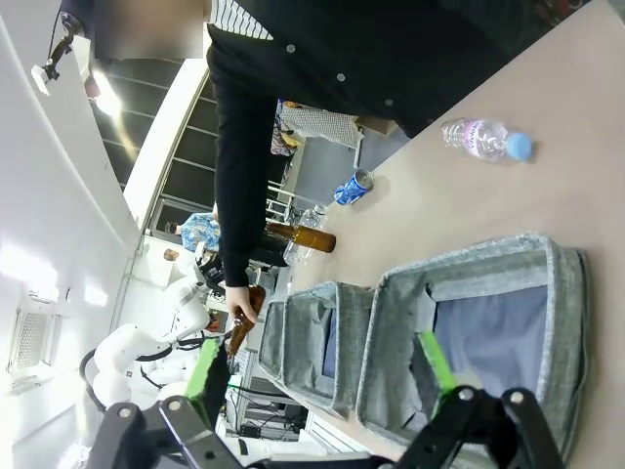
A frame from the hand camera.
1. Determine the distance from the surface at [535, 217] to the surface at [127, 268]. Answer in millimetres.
6302mm.
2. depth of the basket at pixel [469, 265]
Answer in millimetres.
375mm.
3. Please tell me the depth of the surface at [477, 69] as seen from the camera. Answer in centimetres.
52.3cm.
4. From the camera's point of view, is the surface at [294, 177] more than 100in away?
Yes.
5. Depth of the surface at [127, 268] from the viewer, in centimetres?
556.8cm.
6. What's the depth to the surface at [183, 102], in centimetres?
593.4cm.
